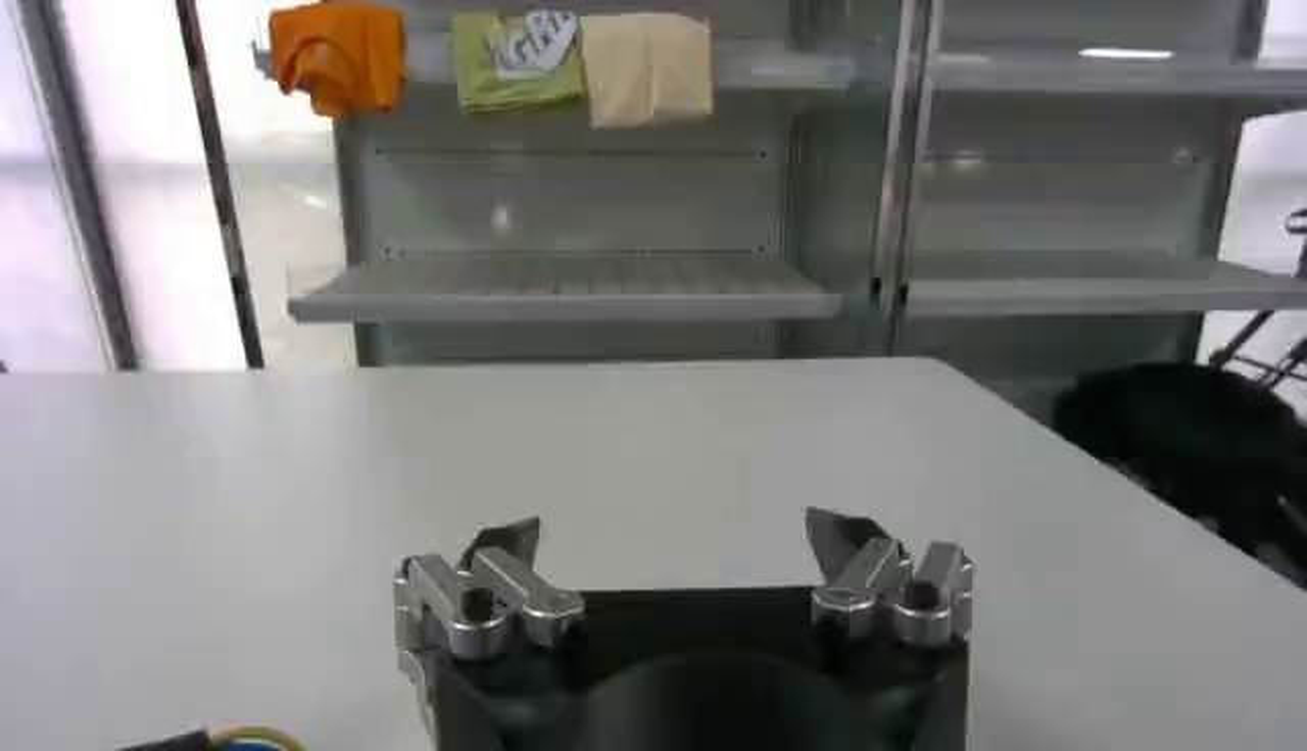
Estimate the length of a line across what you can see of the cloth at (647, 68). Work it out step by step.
Physical span ≈ 18.6 cm
Edge pixels: (585, 72), (709, 66)
Span in pixels = √((709 − 585)² + (72 − 66)²) = 124 px
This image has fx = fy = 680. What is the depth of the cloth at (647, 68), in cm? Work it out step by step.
Distance = focal length × physical span / span in pixels = 680 × 18.6 / 124 = 102.0 cm
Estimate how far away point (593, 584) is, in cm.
29.8
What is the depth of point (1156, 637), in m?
0.266
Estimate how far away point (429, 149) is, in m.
1.358
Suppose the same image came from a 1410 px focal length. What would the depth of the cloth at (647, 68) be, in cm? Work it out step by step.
Distance = focal length × physical span / span in pixels = 1410 × 18.6 / 124 = 211.5 cm
